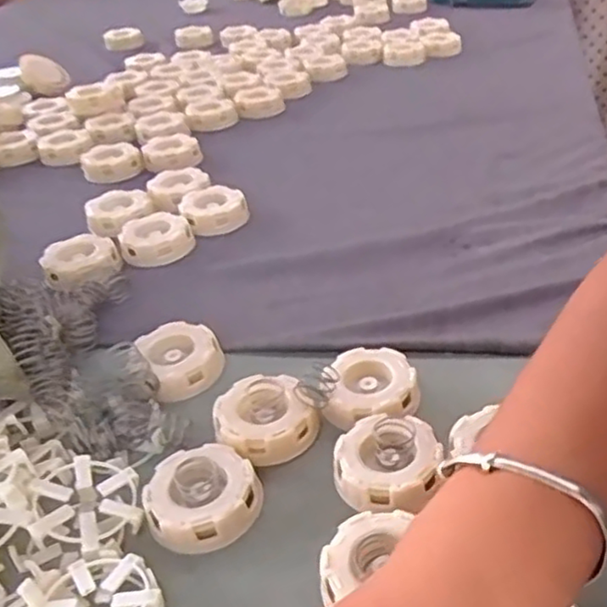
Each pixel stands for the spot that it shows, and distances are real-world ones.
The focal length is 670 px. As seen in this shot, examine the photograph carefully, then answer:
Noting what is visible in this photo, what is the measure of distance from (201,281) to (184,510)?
25.1cm

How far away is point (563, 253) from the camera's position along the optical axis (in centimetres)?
53.9

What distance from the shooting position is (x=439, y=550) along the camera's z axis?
0.689ft

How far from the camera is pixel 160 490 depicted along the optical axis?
1.199 feet

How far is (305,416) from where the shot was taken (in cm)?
40.2

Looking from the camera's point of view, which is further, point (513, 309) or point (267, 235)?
point (267, 235)

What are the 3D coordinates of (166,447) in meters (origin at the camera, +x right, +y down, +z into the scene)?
(-0.084, 0.089, 0.418)

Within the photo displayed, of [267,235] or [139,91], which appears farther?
[139,91]

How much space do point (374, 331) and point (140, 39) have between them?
2.890 feet

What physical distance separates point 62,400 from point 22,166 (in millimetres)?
455

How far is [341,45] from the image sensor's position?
102.0 centimetres

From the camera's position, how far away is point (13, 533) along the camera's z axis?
35.2cm

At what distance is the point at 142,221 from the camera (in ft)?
2.016

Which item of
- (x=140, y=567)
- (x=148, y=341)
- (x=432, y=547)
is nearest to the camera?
(x=432, y=547)

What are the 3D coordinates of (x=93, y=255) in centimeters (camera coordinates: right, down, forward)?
(-17.2, -3.7, 58.9)

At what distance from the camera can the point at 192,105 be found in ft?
2.858

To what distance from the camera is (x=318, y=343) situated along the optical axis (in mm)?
483

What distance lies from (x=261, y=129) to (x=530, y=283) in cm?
45.1

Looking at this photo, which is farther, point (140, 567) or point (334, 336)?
point (334, 336)

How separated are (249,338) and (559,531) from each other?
31.6 centimetres

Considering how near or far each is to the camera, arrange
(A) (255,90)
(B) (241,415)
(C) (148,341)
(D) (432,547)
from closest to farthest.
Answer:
(D) (432,547)
(B) (241,415)
(C) (148,341)
(A) (255,90)

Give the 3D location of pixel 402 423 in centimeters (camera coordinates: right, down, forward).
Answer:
(5.6, 6.9, 37.5)
